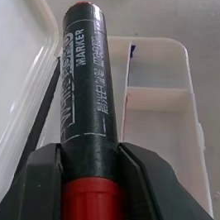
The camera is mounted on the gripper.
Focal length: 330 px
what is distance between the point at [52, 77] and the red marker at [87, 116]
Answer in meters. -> 0.113m.
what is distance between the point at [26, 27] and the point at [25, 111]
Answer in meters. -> 0.057m.
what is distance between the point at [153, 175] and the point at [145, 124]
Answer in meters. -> 0.126m.
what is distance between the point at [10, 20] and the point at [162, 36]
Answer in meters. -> 0.150m.
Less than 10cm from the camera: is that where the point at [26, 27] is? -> No.
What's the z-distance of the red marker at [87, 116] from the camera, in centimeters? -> 10.3cm.
